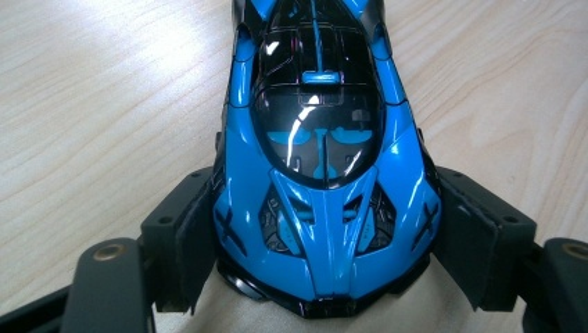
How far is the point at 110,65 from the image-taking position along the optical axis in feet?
0.480

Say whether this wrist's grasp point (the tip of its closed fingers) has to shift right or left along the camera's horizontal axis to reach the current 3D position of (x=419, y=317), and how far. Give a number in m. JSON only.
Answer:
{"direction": "right", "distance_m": 0.029}

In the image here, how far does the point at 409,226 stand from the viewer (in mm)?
75

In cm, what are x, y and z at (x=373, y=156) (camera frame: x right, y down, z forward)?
(2.2, -0.3, 8.3)

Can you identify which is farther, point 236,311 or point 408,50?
point 408,50

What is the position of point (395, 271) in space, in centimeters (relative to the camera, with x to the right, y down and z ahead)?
(2.5, 2.6, 7.4)

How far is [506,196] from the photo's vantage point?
11.2 cm

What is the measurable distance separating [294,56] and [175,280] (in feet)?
0.222

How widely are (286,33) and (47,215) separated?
0.346ft

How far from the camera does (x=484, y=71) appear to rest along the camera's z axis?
0.145 metres

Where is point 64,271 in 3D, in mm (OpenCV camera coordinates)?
(-75, 34, 98)

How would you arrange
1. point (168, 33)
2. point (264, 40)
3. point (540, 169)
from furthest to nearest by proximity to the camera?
point (168, 33), point (540, 169), point (264, 40)

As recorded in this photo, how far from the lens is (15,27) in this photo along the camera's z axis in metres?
0.161

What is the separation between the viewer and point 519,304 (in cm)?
8.2

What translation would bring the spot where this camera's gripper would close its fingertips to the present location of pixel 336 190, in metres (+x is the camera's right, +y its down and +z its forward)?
(0.001, -0.001, -0.035)

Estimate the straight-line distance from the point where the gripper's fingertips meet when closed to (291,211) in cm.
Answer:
3.8

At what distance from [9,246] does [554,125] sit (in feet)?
0.707

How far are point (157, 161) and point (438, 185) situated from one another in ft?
0.331

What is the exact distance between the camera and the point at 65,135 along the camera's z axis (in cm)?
12.5

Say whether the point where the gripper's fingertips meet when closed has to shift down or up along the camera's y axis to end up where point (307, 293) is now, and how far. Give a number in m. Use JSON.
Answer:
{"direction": "down", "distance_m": 0.023}

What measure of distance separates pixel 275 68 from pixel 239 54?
0.061 feet

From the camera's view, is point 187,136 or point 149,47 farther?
point 149,47

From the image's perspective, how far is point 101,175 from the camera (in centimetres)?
11.6

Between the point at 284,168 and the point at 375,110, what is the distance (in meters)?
0.032

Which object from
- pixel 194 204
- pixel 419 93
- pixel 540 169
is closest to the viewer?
pixel 194 204

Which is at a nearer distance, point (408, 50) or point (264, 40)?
point (264, 40)

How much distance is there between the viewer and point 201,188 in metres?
0.078
